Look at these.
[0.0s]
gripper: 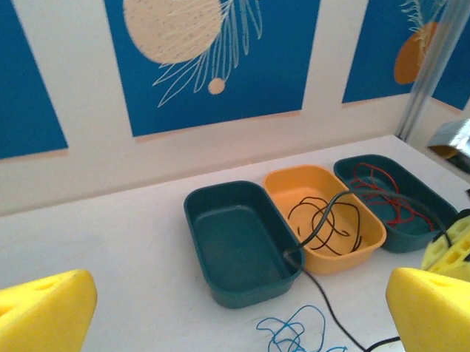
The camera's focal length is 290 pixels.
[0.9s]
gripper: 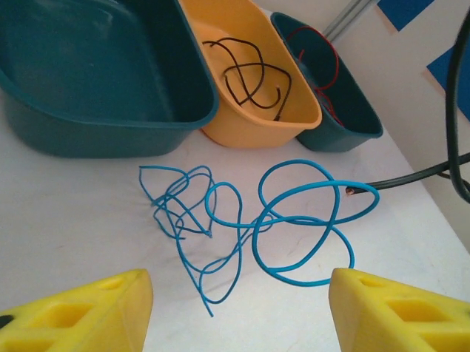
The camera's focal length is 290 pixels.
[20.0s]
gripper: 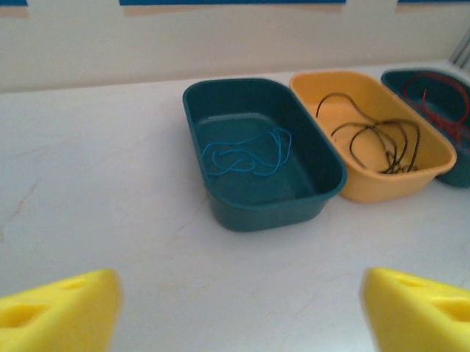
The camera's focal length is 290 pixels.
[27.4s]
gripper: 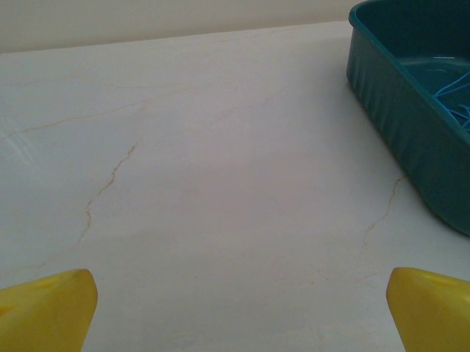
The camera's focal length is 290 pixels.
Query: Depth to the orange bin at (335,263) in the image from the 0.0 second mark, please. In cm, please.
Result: Roughly 47.3 cm
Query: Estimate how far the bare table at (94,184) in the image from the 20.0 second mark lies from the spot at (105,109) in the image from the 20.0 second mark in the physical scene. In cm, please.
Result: Roughly 16.4 cm
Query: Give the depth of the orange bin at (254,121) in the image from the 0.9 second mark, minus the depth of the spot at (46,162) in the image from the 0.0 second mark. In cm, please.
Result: -29.7 cm
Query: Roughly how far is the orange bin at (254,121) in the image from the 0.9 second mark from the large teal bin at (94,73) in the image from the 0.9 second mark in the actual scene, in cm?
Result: Roughly 16.0 cm
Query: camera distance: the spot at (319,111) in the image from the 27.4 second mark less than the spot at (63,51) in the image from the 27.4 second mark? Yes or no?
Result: Yes
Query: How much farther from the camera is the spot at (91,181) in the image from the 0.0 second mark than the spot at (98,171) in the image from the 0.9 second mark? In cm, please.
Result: 40.2 cm
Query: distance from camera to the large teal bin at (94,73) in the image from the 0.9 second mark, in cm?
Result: Roughly 27.9 cm
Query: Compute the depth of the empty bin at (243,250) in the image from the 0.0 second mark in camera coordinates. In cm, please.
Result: Roughly 54.2 cm
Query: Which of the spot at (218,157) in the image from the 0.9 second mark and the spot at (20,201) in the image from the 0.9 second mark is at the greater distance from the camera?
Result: The spot at (218,157) in the image from the 0.9 second mark
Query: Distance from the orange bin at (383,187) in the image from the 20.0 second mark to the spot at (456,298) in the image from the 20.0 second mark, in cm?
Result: Roughly 29.9 cm
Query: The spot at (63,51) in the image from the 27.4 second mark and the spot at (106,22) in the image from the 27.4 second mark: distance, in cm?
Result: Roughly 7.0 cm
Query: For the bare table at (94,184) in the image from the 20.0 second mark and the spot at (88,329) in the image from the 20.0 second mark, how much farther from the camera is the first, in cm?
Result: Roughly 28.8 cm
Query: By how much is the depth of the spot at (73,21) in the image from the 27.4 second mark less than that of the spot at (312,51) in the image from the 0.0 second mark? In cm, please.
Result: 27.6 cm
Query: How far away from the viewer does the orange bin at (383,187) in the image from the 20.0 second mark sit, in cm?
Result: Roughly 34.3 cm
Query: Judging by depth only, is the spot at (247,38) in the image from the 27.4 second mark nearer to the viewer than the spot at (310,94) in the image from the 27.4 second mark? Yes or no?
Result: No
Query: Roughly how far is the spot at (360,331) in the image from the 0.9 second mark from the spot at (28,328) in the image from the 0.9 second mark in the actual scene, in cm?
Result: Roughly 7.6 cm
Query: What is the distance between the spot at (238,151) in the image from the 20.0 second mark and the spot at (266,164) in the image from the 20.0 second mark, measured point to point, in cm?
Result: Roughly 4.6 cm
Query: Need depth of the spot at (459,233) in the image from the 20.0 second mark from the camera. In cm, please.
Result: Roughly 36.1 cm
